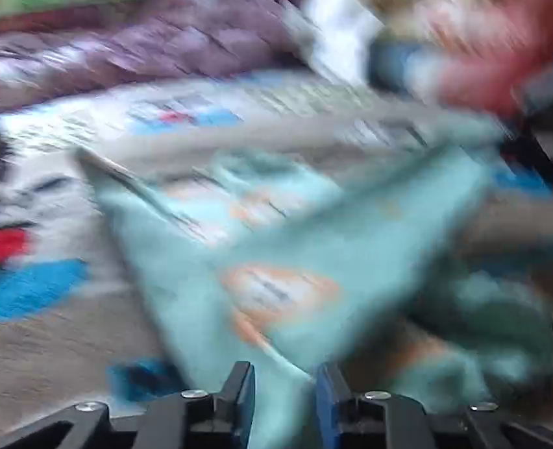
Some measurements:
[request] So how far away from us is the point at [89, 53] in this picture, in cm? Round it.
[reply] approximately 137cm
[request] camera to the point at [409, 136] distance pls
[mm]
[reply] approximately 638mm
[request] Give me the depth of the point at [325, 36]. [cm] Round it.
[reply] approximately 128cm
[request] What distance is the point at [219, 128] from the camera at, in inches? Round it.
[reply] approximately 28in
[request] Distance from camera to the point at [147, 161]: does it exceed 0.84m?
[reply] no
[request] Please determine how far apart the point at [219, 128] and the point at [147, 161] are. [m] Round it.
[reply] approximately 0.17m
